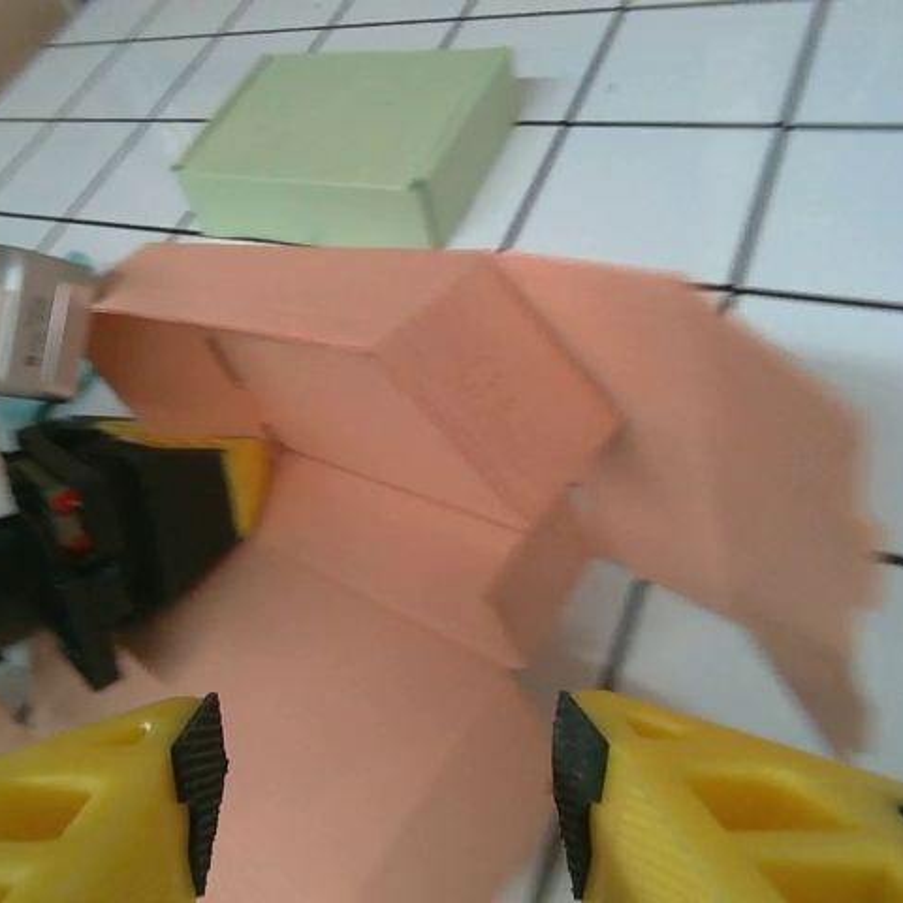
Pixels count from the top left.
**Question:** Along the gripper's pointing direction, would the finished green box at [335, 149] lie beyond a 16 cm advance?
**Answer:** yes

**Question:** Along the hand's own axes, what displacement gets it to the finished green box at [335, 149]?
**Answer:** 0.020 m to the left; 0.047 m up; 0.317 m forward

